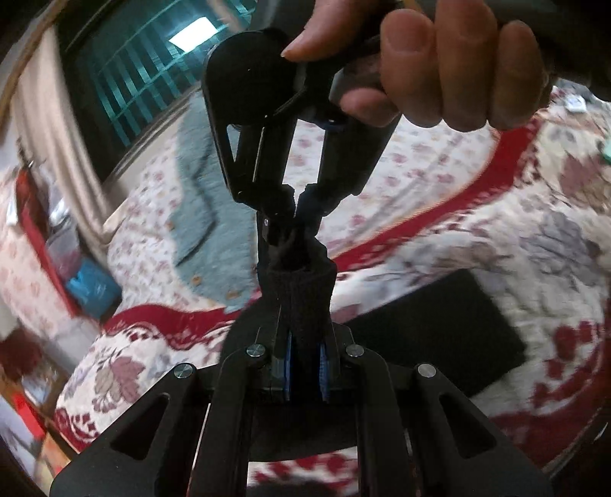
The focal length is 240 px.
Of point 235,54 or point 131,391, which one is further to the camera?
point 131,391

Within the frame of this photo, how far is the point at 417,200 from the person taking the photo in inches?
18.44

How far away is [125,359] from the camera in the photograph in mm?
387

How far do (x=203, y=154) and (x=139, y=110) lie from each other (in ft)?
3.108

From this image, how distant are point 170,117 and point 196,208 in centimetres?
58.6

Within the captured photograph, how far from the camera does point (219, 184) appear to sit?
0.559 metres

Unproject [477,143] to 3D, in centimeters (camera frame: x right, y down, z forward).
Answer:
(43.4, -26.4, 41.8)

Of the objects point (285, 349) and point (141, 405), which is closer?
point (141, 405)

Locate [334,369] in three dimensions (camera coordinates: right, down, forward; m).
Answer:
(0.011, 0.042, 0.075)

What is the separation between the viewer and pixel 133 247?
668 millimetres

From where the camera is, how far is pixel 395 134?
49.0cm

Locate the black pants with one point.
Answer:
(302, 291)

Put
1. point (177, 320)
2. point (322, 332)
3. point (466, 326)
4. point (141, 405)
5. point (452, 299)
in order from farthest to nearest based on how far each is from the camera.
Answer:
point (177, 320)
point (452, 299)
point (466, 326)
point (322, 332)
point (141, 405)

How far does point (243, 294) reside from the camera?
1.773 ft

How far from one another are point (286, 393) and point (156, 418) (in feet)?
0.154

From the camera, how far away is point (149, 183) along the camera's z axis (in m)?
0.611

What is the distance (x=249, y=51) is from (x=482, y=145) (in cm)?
61.6

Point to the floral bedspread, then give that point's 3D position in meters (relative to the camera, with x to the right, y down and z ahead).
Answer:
[439,237], at (0.220, -0.020, 0.333)

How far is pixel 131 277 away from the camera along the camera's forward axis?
2.237 feet
